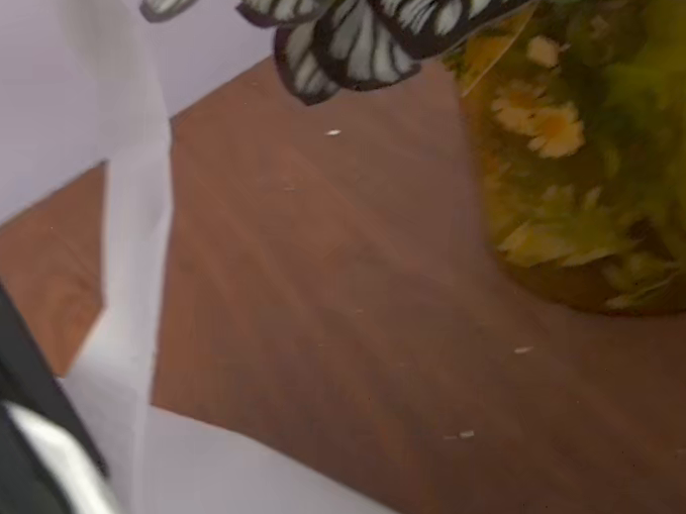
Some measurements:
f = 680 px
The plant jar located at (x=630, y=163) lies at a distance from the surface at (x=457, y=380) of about 12.1 cm.
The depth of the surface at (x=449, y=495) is 33.0 cm.
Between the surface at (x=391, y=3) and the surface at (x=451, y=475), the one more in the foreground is the surface at (x=391, y=3).
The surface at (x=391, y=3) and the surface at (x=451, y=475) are 21.3 cm apart.
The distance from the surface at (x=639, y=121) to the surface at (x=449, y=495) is 16.5 cm.
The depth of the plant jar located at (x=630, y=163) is 32.6 cm.
